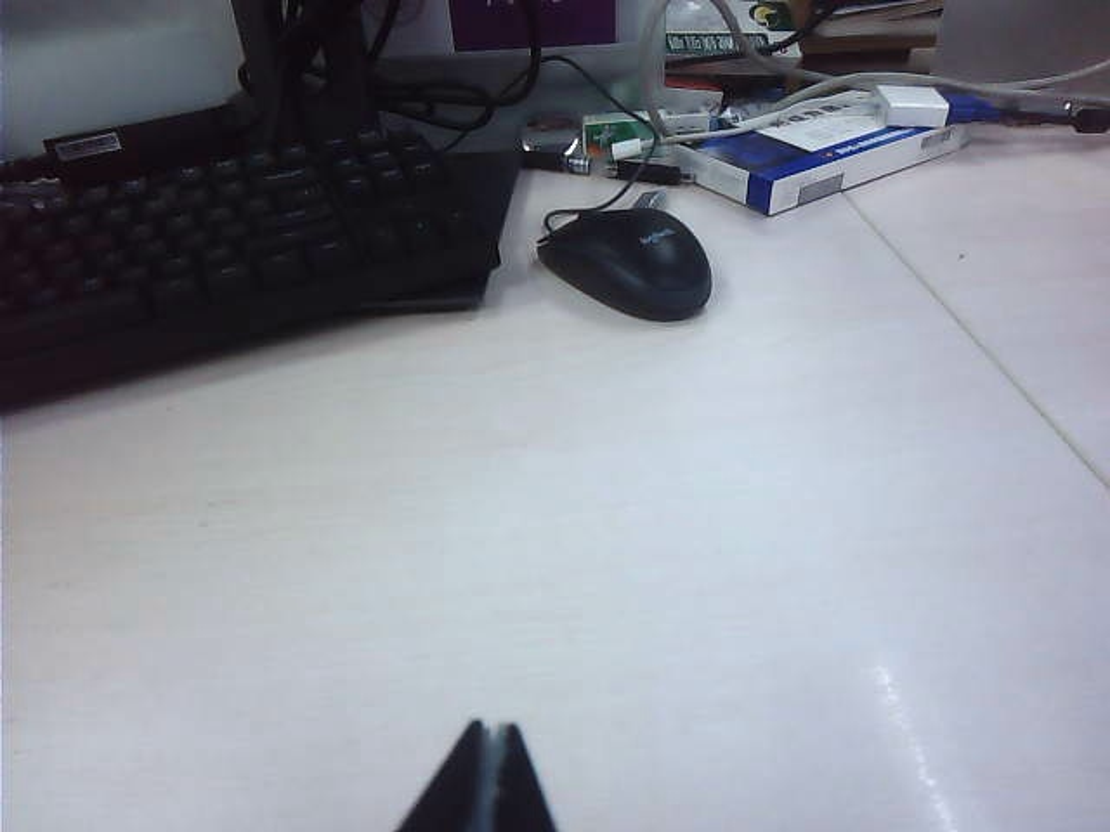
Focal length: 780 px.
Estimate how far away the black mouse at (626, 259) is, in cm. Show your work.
Real size ≈ 6.0 cm
Edges: (595, 301), (663, 211)
Apparent size = sqrt((663 - 595)^2 + (301 - 211)^2) = 113 px
Depth = focal length * real size / apparent size = 780 * 6.0 / 113 = 41.4 cm
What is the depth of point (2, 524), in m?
0.30
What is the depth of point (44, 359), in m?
0.35
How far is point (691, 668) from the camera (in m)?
0.24
